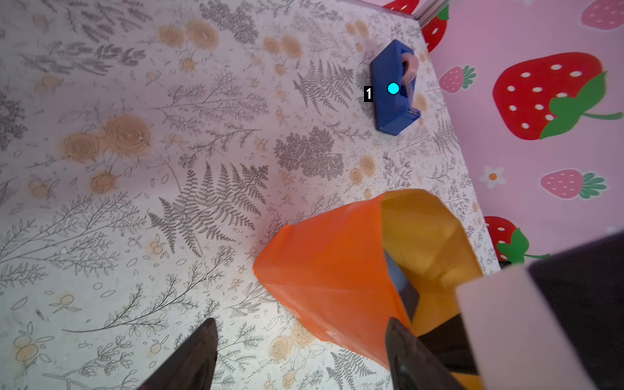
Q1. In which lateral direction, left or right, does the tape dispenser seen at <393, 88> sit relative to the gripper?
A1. Right

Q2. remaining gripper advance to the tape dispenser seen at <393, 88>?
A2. Roughly 399 millimetres

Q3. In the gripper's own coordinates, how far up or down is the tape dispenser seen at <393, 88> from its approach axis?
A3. 82 millimetres up

